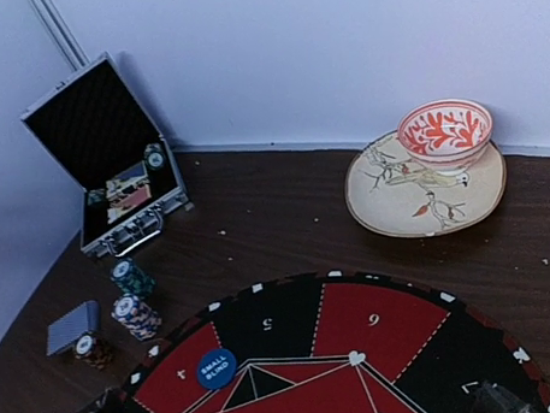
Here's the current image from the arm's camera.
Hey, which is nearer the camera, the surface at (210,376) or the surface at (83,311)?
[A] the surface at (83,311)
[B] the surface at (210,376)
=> [B]
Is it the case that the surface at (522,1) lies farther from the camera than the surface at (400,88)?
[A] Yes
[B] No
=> [B]
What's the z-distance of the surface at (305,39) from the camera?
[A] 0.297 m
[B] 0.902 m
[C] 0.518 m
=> [C]
